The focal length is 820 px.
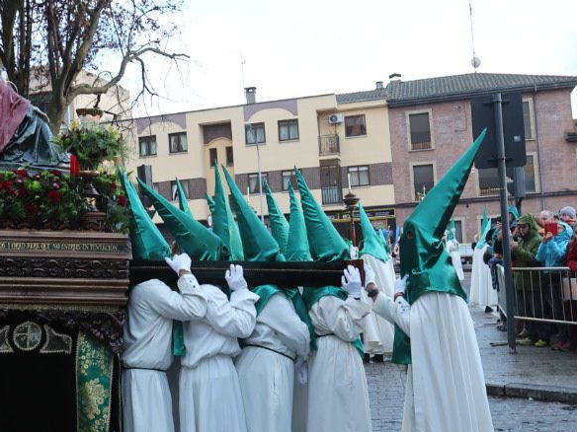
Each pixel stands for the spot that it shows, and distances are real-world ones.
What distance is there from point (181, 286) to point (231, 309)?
34 cm

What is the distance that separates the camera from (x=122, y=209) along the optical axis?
5328mm

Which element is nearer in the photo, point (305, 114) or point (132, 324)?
point (132, 324)

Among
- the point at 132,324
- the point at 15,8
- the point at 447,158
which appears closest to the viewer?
the point at 132,324

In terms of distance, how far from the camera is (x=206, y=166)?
5170 centimetres

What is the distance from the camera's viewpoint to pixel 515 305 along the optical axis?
42.0 ft

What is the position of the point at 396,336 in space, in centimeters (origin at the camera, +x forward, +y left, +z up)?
(526, -67, -77)

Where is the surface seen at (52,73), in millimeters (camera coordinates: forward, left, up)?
(14329, 4230, 2540)

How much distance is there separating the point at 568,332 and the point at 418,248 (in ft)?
27.4

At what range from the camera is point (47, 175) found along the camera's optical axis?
4.84 metres

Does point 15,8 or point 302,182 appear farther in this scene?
point 15,8

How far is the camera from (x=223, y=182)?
5.86m

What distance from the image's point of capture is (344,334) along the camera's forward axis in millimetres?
5361

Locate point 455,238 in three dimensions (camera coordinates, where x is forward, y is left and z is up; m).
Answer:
(43.17, -8.42, -1.20)

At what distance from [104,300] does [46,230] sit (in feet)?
1.77

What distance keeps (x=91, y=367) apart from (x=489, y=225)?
49.9 feet

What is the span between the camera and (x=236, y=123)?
5134cm

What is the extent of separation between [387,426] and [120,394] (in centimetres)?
365

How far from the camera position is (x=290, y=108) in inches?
2017

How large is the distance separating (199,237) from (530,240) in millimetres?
9586

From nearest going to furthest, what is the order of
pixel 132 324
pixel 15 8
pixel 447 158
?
pixel 132 324, pixel 15 8, pixel 447 158

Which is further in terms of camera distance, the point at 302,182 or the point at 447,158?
the point at 447,158

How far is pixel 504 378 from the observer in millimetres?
9998
